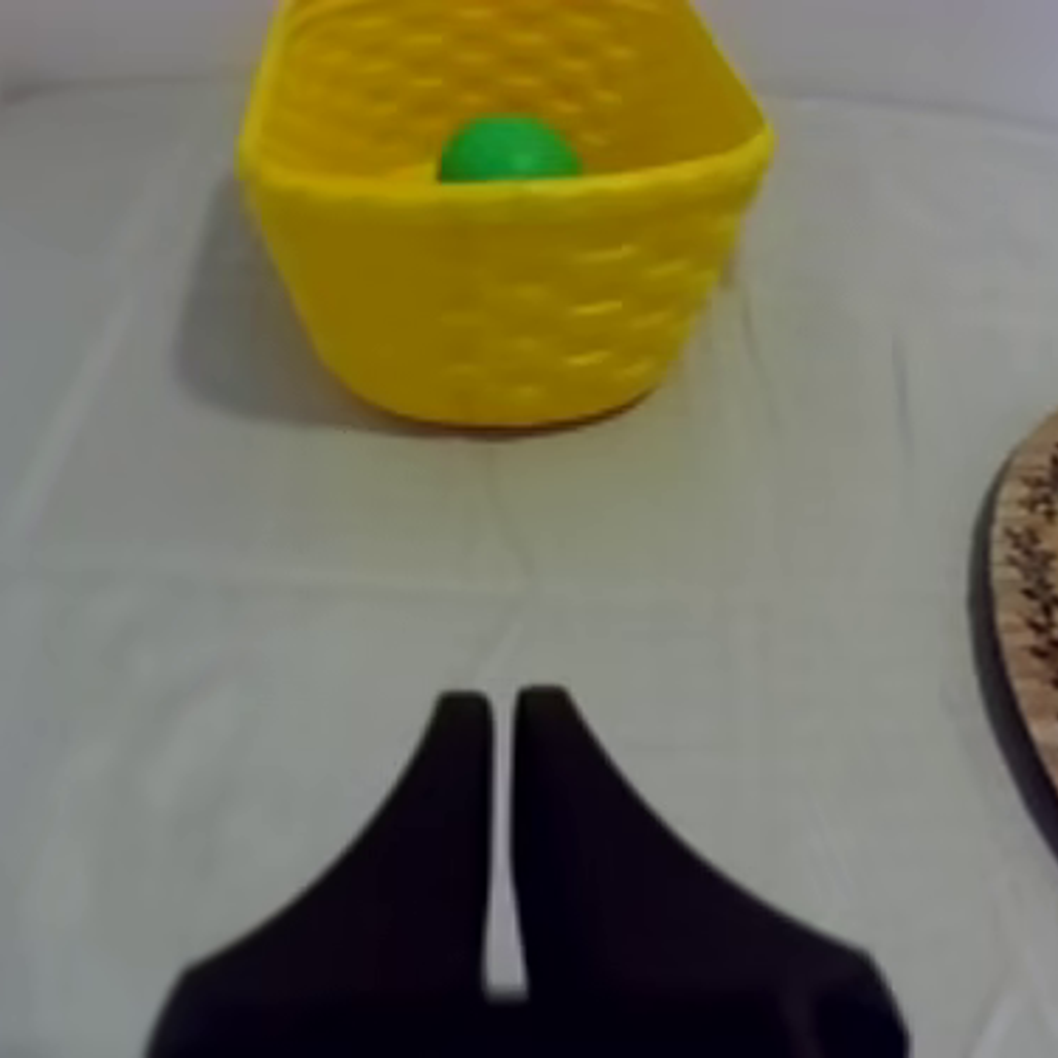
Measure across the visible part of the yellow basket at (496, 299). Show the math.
Physical span ≈ 17.3 cm
Edge pixels: (254, 212), (741, 212)
Apparent span = 741 − 254 = 487 px
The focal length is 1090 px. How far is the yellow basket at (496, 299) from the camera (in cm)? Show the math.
Distance = focal length × physical span / apparent span = 1090 × 17.3 / 487 = 38.7 cm
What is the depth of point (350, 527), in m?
0.404
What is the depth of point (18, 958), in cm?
28.2
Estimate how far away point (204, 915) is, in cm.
29.5
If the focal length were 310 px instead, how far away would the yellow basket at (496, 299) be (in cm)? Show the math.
Distance = focal length × physical span / apparent span = 310 × 17.3 / 487 = 11.0 cm
